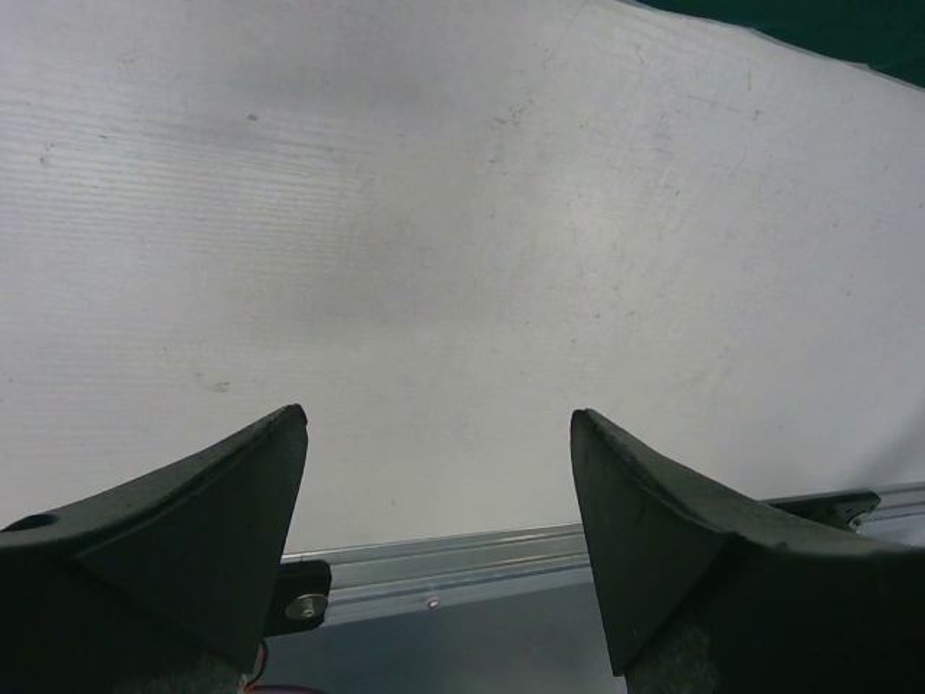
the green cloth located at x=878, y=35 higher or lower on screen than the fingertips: Higher
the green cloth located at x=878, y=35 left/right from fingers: Right: 18.9 cm
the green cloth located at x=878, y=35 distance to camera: 25.1 cm
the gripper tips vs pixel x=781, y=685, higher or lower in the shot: Higher
